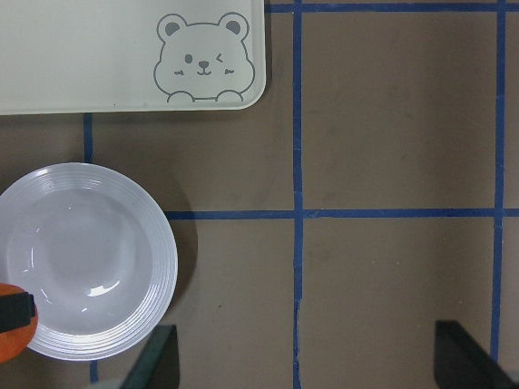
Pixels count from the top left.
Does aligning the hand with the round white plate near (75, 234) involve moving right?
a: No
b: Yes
a
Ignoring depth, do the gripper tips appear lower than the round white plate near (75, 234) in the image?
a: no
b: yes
b
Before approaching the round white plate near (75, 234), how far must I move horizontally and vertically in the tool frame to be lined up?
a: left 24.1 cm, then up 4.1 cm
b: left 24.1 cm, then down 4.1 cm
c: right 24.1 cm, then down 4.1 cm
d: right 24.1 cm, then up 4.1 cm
b
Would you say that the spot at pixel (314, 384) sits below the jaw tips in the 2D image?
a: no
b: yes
b
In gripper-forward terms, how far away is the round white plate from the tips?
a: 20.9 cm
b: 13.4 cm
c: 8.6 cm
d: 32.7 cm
d
